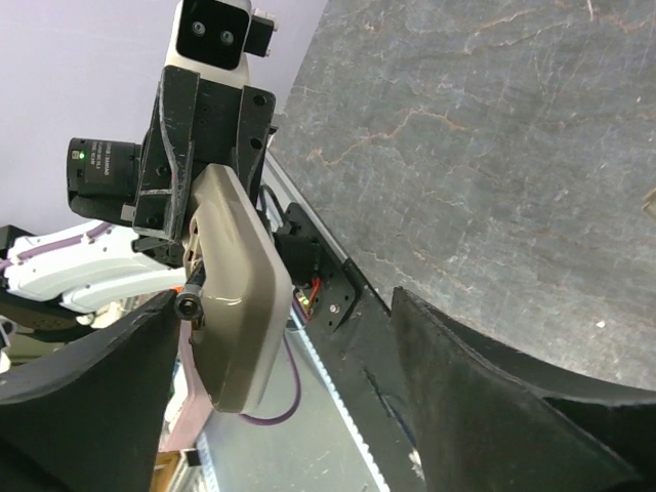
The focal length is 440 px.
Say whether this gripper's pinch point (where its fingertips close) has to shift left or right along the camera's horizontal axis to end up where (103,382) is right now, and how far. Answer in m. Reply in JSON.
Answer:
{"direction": "left", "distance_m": 0.030}

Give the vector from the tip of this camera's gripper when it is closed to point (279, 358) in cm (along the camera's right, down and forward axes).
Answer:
(-5.3, 13.6, 45.5)

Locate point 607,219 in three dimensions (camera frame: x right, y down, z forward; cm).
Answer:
(18.6, -1.7, 31.1)

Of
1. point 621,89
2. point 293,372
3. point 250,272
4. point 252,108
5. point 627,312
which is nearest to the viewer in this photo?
point 250,272

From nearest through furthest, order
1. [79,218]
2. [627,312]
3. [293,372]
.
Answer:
1. [627,312]
2. [293,372]
3. [79,218]

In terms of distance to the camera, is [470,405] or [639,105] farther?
[639,105]

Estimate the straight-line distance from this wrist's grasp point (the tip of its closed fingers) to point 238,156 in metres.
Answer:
0.120

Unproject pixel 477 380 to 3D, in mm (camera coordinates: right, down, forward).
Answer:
(28, 25, 85)

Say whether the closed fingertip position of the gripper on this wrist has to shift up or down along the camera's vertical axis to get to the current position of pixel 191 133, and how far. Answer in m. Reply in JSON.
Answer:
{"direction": "up", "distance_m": 0.079}

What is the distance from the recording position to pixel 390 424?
431 mm

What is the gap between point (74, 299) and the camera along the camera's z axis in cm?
48.3

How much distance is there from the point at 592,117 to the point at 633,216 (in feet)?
0.256

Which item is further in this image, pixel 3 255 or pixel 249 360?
pixel 3 255

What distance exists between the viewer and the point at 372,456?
0.445 m

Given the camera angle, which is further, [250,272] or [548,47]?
[548,47]

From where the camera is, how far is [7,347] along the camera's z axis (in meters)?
0.622

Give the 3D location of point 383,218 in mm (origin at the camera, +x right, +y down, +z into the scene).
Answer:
(59, -29, 483)

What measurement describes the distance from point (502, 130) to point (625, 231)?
12.7 centimetres

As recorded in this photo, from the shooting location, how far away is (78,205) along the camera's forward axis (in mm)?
316

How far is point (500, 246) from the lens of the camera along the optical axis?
0.370m

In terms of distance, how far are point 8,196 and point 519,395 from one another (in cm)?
78.6

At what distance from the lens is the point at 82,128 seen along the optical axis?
0.635 m

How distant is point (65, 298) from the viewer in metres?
0.480

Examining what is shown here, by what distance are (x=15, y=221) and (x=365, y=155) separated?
57.3 cm

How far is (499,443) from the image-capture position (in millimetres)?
77

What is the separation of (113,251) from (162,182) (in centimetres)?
19.9

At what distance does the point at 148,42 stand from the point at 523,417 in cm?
68.5
